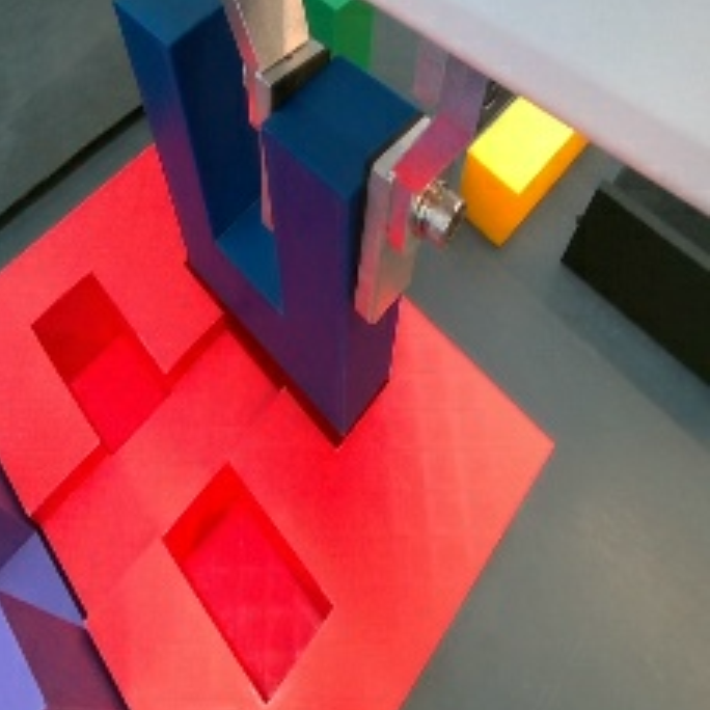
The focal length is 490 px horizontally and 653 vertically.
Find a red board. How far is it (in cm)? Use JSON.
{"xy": [179, 462], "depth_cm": 21.0}
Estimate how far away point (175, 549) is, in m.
0.213
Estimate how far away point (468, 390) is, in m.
0.209
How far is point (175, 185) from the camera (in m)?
0.195
